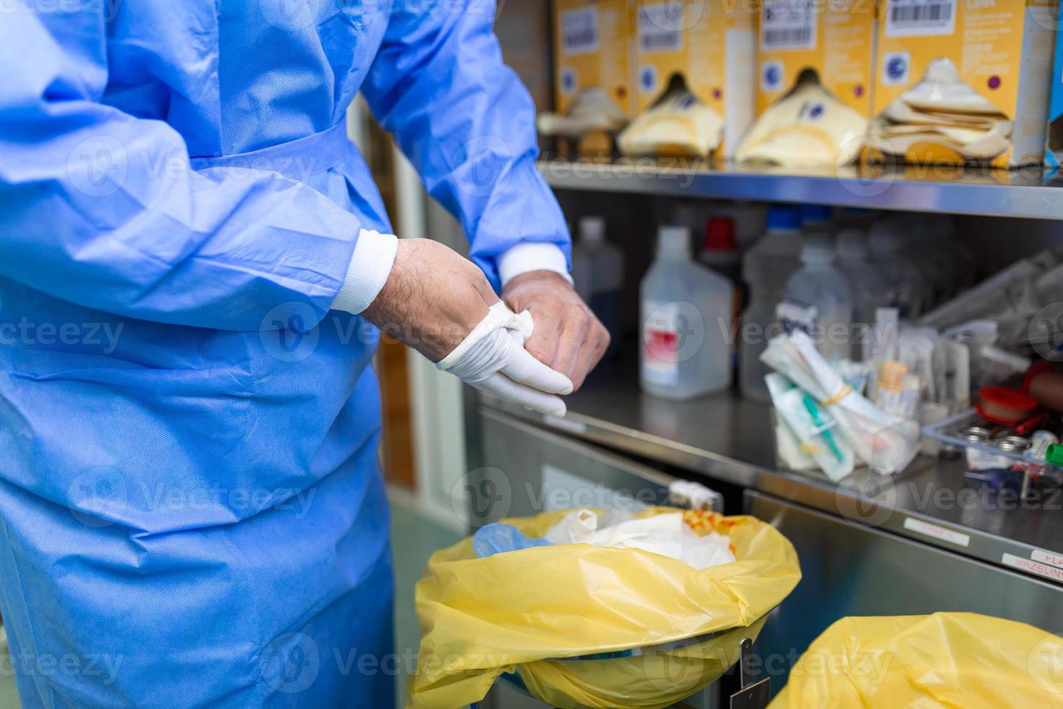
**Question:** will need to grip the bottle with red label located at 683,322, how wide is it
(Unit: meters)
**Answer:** I'd estimate 0.10 m.

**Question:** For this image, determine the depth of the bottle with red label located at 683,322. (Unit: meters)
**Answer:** Estimated at 1.61 m.

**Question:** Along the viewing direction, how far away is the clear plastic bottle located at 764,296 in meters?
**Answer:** Looks like 1.63 m.

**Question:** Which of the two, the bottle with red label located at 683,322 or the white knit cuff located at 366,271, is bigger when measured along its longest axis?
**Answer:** my pick is the bottle with red label

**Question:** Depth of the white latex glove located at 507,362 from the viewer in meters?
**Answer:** Depth: 1.15 m.

